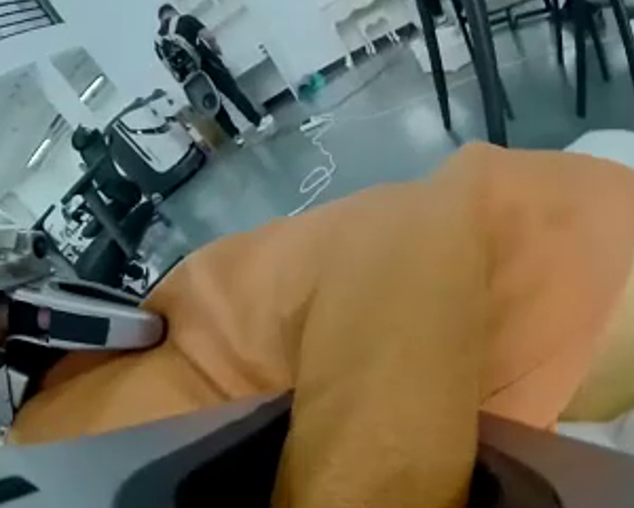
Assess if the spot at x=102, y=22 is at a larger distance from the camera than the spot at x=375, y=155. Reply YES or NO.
YES
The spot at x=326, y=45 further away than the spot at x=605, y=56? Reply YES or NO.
YES
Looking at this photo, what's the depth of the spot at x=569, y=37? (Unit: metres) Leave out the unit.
1.27
